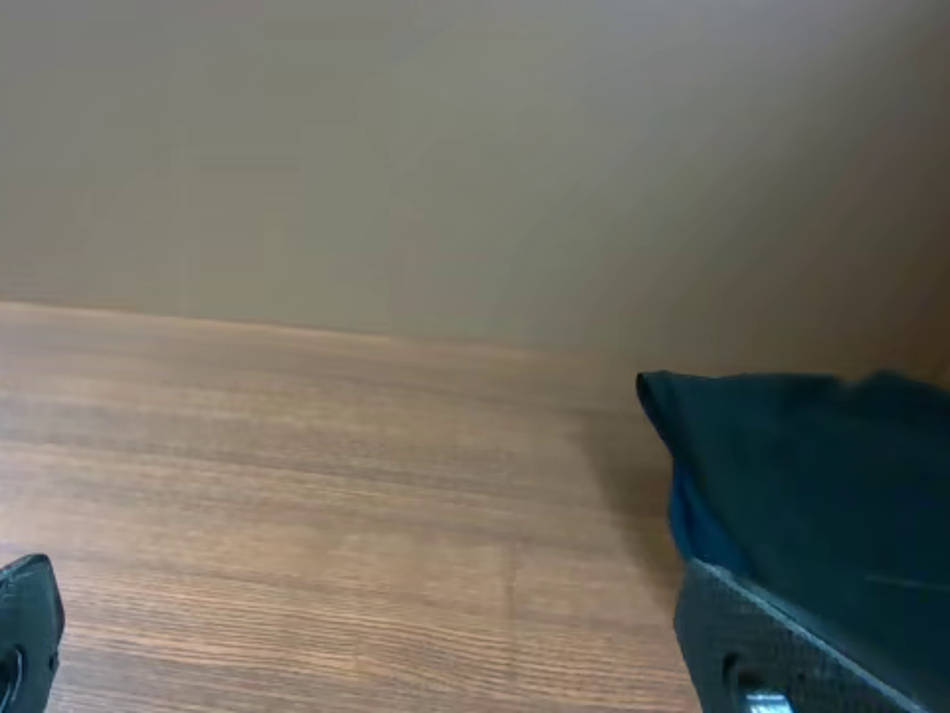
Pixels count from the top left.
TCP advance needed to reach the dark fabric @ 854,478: 0.23 m
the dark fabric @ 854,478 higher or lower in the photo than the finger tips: higher
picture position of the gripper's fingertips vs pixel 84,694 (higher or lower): higher
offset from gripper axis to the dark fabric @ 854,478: 0.26 m to the right, 0.14 m down
